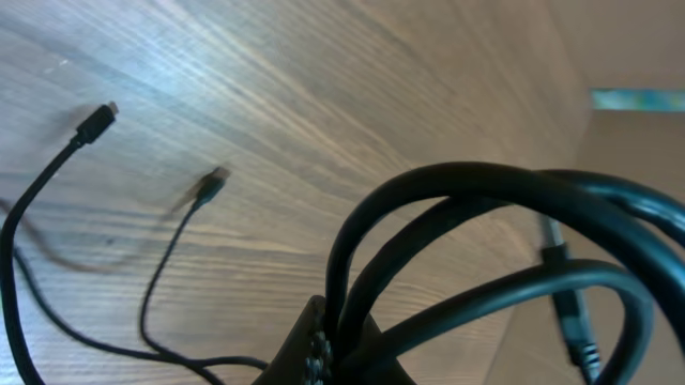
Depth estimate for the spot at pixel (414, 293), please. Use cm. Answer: Depth: 55.5 cm.
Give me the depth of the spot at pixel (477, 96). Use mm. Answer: The depth is 538 mm.
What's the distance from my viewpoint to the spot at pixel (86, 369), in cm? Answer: 29.2 cm.
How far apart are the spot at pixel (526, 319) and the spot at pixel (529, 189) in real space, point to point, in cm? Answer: My estimate is 86.5 cm.
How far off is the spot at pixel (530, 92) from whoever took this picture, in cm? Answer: Somewhere near 63.1 cm.
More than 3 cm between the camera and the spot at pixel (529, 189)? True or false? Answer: true
